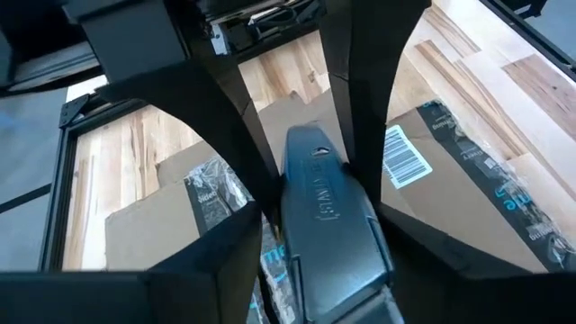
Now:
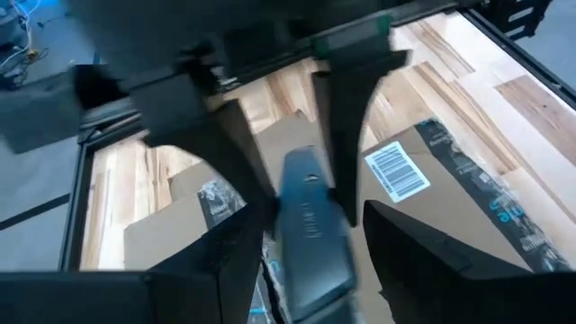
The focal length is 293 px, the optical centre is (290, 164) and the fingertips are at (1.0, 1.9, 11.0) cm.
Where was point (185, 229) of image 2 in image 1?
[173, 218]
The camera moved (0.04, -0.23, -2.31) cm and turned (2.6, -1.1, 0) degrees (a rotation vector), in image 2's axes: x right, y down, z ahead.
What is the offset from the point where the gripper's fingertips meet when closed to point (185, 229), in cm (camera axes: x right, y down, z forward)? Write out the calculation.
In image 1: (173, 218)
Lens distortion: small
Corrected for the turn = (173, 218) rotated by (-2.6, 1.1, 0) degrees = (178, 231)
Shift in x = 178 - 185 = -7 px, too small to triangulate
Depth ≈ 29.6 cm
Right of the camera = (x - centre x) · depth / focal length = (185 - 290) · 29.6 / 293 = -10.6 cm
Down from the camera = (y - centre y) · depth / focal length = (229 - 164) · 29.6 / 293 = 6.6 cm
Offset = (right, down, depth) - fingertips = (-10.6, 6.6, 29.6) - (1.0, 1.9, 11.0) = (-11.6, 4.7, 18.6) cm
Between the fingers? no
